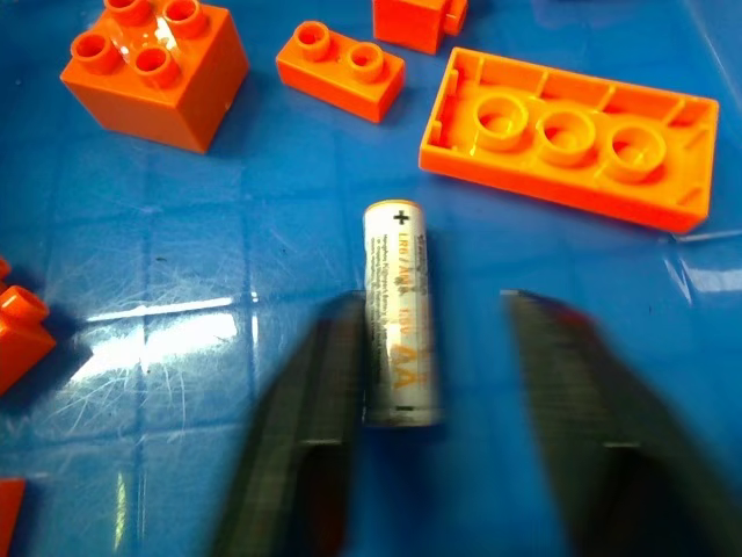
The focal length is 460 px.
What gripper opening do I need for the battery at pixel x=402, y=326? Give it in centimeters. 1.4 cm
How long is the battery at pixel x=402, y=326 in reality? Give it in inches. 1.9 in
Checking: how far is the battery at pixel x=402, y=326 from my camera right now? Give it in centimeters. 9.4 cm
